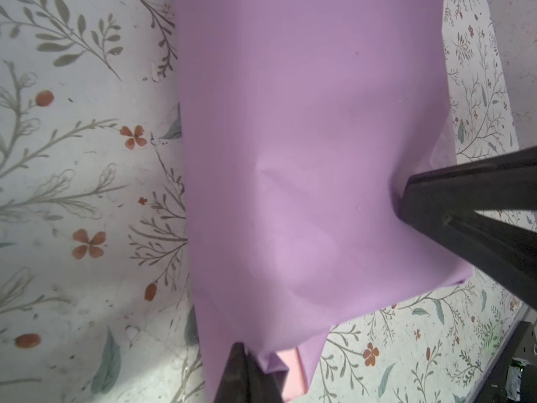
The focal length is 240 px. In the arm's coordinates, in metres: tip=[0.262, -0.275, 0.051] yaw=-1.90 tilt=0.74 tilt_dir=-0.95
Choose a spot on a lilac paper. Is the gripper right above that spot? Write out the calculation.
Lilac paper: at (315, 99)
Spot straight below the gripper: (212, 327)
Gap right in the image: about 0.011 m
Gap up in the image: about 0.086 m
Image right, in the arm's axes = (cos(yaw), sin(yaw)) = (cos(-1.90), sin(-1.90)) = (-0.323, -0.946)
Image up, in the arm's axes = (-sin(yaw), cos(yaw)) = (0.946, -0.323)
Move = gap right * image right + gap up * image up = 0.011 * (-0.323, -0.946) + 0.086 * (0.946, -0.323) = (0.078, -0.038) m
Goal = tip + move = (0.262, -0.275) + (0.078, -0.038) = (0.340, -0.313) m
Distance to move = sqrt(0.078^2 + (-0.038)^2) = 0.087 m
Lined up (within 0.02 m)? 0.087 >= 0.02, so no
